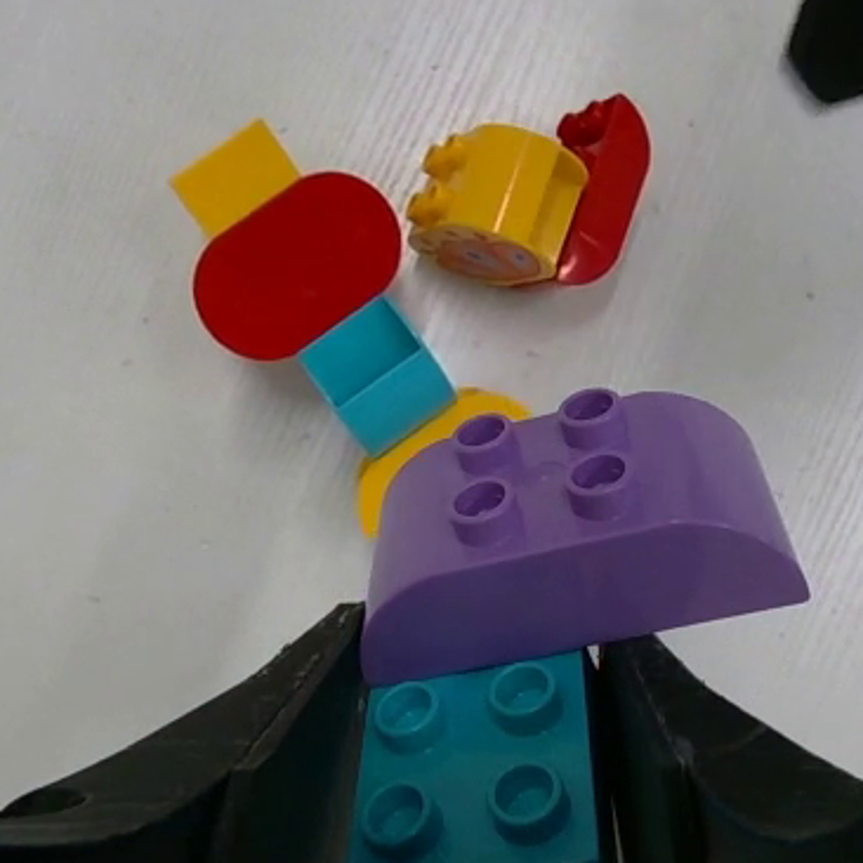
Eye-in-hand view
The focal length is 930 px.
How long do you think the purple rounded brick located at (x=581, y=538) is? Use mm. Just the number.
57
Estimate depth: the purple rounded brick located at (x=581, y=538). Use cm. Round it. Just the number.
12
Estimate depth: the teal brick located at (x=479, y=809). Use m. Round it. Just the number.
0.11
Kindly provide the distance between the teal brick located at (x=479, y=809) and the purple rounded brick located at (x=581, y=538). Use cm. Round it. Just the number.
4
